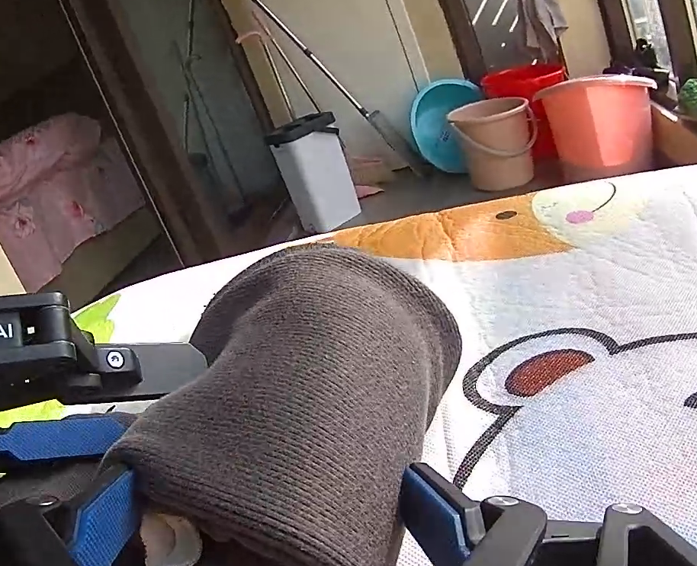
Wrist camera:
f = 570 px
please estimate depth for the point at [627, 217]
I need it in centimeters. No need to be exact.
Roughly 31 centimeters from the viewpoint.

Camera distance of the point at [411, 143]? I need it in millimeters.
It's 2231 millimeters away.

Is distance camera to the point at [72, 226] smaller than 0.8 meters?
No

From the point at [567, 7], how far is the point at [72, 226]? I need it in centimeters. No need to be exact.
Straight line: 207 centimeters.

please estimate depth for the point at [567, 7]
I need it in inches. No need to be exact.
Close to 77 inches.

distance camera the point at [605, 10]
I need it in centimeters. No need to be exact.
Somewhere near 190 centimeters.

